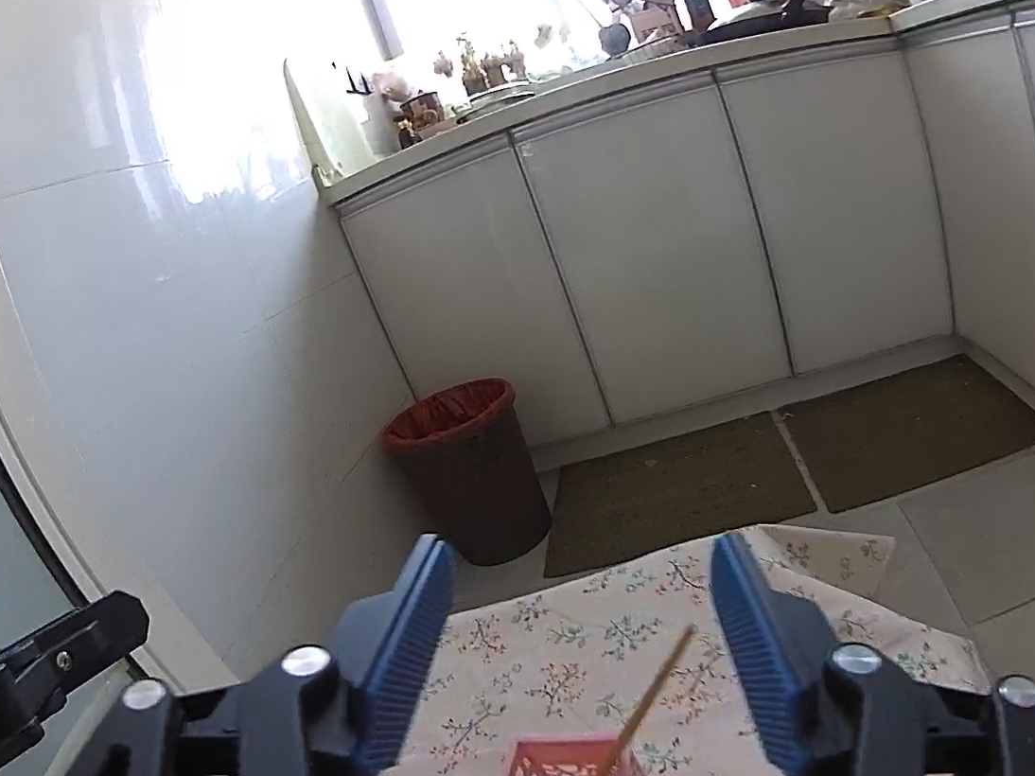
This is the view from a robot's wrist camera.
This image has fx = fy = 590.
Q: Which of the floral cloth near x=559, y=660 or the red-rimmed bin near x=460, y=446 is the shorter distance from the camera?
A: The floral cloth
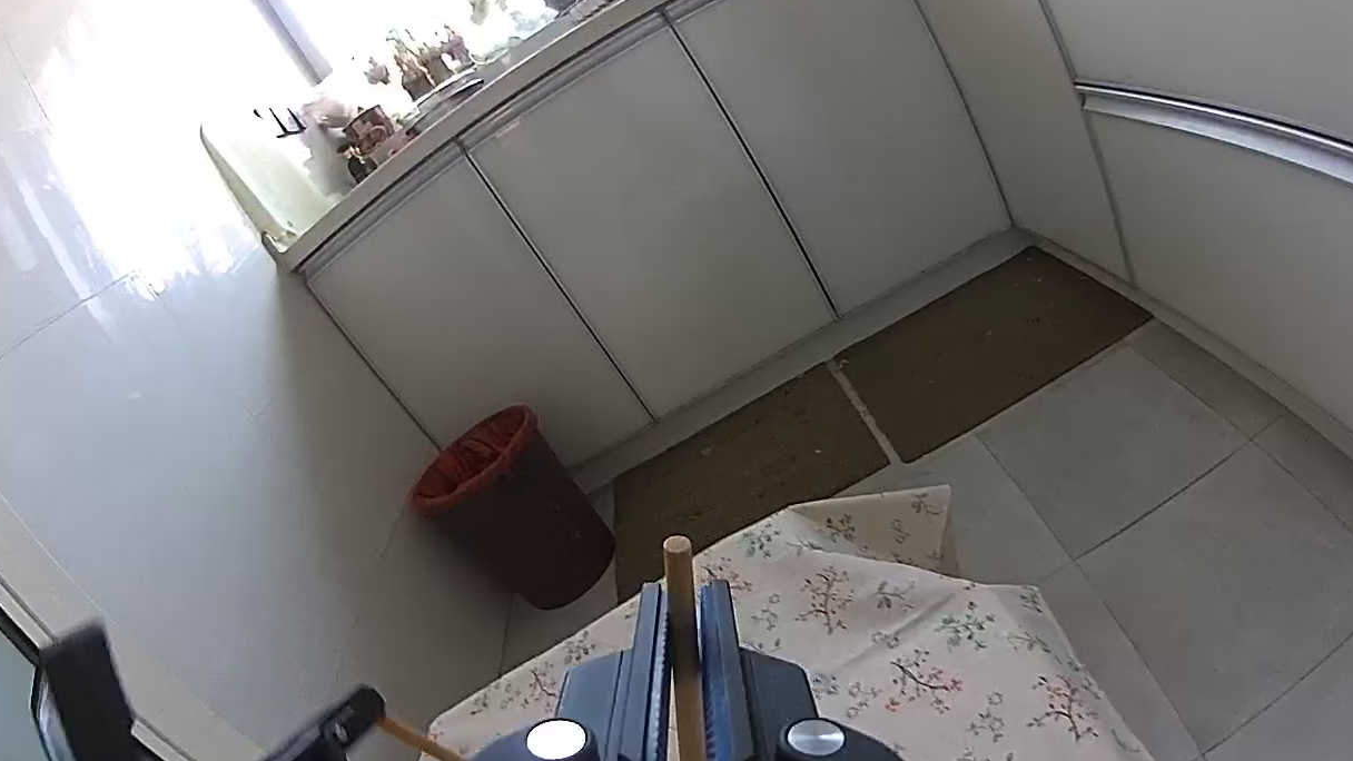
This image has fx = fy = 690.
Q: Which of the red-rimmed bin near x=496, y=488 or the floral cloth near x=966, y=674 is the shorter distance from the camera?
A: The floral cloth
